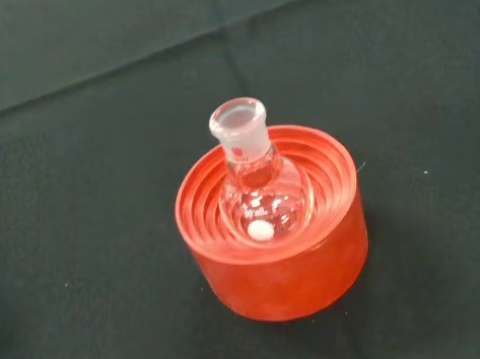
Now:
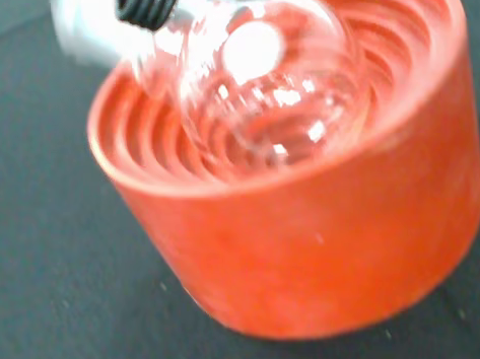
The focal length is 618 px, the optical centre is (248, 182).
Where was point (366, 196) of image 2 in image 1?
[306, 266]
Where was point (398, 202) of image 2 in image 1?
[320, 267]
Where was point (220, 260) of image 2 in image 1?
[239, 287]
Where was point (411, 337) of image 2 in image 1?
[323, 323]
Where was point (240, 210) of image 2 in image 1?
[252, 270]
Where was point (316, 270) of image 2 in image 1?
[282, 293]
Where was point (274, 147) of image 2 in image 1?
[265, 231]
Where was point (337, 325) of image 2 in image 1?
[290, 316]
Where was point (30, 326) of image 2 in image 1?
[128, 305]
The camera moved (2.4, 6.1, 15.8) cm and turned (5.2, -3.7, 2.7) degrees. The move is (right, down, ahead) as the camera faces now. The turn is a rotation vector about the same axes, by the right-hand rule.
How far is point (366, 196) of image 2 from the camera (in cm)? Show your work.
Match in image 1: (306, 266)
Lens distortion: small
Corrected for the turn = (306, 266) rotated by (-5.2, 3.7, -2.7) degrees = (353, 321)
Shift in y = 321 - 196 = 125 px
Pixels from centre = 321 - 182 = 139 px
Depth = (focal length · move down - pixels from centre · move ahead) / shift = (618 · 6.1 - 139 · 15.8) / 125 = (3769.8 - 2196.2) / 125 = 1573.6 / 125 = 12.6 cm
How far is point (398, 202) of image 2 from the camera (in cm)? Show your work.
Match in image 1: (320, 267)
Lens distortion: small
Corrected for the turn = (320, 267) rotated by (-5.2, 3.7, -2.7) degrees = (368, 322)
Shift in y = 322 - 202 = 120 px
Pixels from centre = 322 - 182 = 140 px
Depth = (focal length · move down - pixels from centre · move ahead) / shift = (618 · 6.1 - 140 · 15.8) / 120 = (3769.8 - 2212) / 120 = 1557.8 / 120 = 13.0 cm
